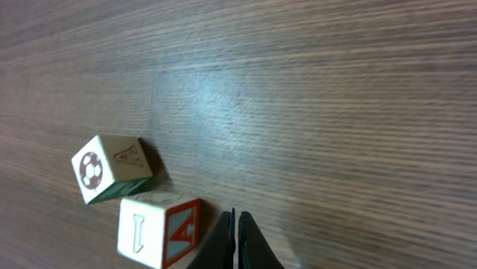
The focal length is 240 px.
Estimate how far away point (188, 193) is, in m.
0.144
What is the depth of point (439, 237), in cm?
9.3
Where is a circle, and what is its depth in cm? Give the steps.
Position in the image: (90, 164)
Endpoints: (90, 152), (90, 189)
Span in the image = 189 - 152 = 37 px
Physical span: about 2.1 cm
Depth = focal length * physical span / span in the image = 240 * 2.1 / 37 = 13.6 cm
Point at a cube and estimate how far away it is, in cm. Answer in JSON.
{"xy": [112, 168], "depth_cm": 13.2}
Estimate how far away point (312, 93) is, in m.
0.117
